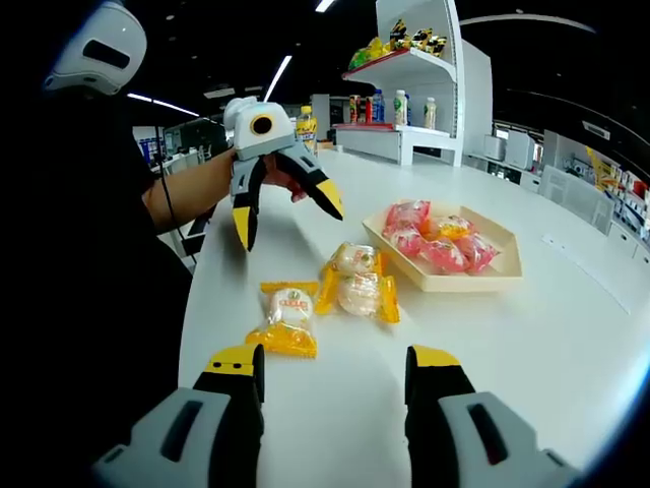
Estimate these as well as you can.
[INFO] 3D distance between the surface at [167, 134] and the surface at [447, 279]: 247.0 in.
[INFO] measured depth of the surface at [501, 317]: 5.9 in.
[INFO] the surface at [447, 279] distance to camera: 6.3 in.
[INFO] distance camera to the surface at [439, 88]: 29.2 in.
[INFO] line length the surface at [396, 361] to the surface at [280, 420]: 3.5 in.
